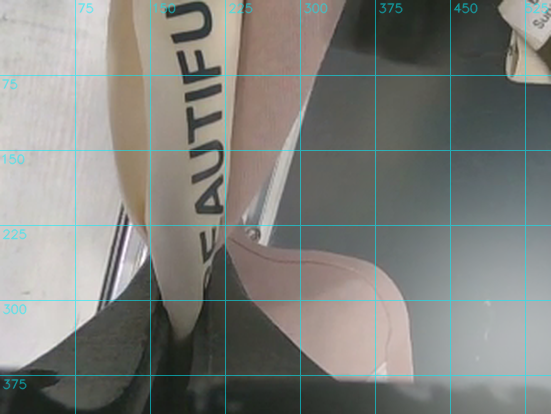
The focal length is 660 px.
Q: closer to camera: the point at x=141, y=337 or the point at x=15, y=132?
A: The point at x=141, y=337
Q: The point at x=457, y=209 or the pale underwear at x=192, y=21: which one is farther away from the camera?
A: The point at x=457, y=209
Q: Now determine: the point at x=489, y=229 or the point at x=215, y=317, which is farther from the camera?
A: The point at x=489, y=229
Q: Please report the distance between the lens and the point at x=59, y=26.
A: 32.7 cm
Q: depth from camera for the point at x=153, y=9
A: 8.4 cm
